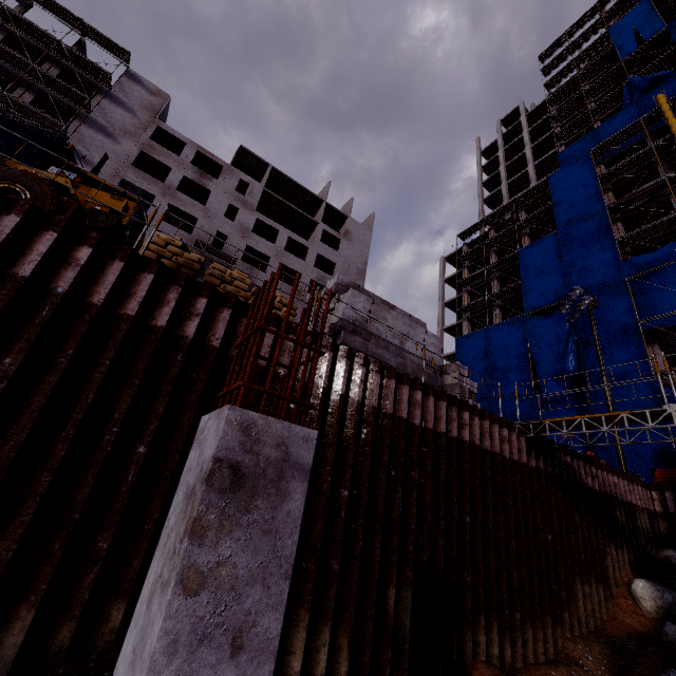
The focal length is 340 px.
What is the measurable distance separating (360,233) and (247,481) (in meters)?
47.6

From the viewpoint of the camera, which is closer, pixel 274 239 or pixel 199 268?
pixel 199 268

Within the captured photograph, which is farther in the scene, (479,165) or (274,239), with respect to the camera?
(479,165)

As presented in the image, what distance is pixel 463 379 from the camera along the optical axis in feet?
38.0

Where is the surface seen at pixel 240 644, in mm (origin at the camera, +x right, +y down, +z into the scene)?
(-464, 1458, 1606)

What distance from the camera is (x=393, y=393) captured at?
28.6 feet

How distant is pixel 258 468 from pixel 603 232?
37296mm

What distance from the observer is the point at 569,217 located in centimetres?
3256

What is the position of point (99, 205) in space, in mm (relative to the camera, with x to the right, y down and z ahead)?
(-6050, -3367, 8586)

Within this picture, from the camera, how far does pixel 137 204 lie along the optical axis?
9.37m

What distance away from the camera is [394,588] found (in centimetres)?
707

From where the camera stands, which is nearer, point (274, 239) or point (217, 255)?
point (217, 255)

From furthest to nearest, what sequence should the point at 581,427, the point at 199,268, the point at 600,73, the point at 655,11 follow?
the point at 600,73
the point at 655,11
the point at 581,427
the point at 199,268

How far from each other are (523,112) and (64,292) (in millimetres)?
67908

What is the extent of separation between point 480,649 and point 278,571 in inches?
367

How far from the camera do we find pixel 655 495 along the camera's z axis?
52.5ft

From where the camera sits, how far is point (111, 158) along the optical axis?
30453 mm

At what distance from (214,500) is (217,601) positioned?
1.46 feet

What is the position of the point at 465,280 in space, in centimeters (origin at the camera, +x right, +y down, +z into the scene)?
(1576, -713, 4184)

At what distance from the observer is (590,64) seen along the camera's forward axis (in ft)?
142

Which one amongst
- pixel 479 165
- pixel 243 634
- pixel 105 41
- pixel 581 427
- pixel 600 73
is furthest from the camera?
pixel 479 165

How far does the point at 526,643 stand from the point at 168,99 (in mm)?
48653

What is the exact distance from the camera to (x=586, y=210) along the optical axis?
31344 mm
